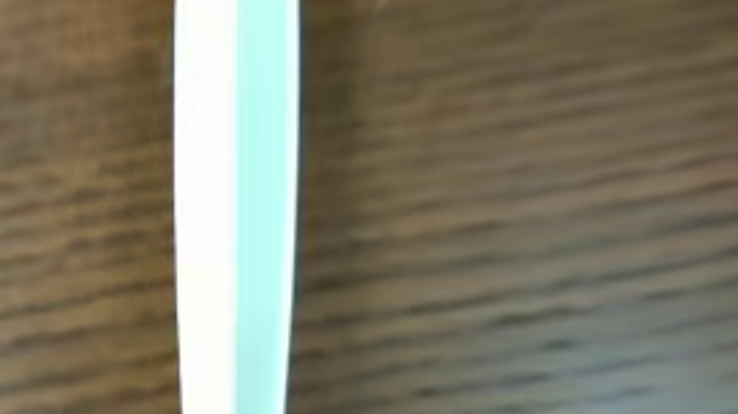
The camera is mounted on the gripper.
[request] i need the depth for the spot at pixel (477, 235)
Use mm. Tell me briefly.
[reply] From the lens, the spot at pixel (477, 235) is about 100 mm away.
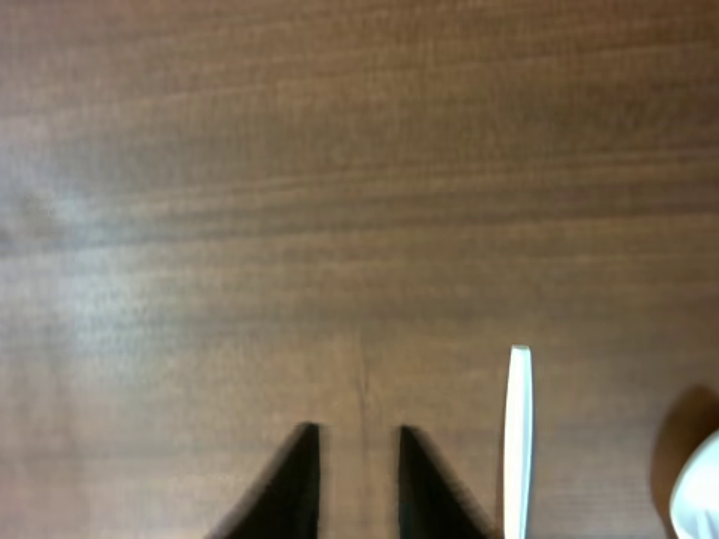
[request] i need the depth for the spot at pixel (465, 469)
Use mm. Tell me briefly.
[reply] From the lens, the spot at pixel (465, 469) is about 220 mm away.
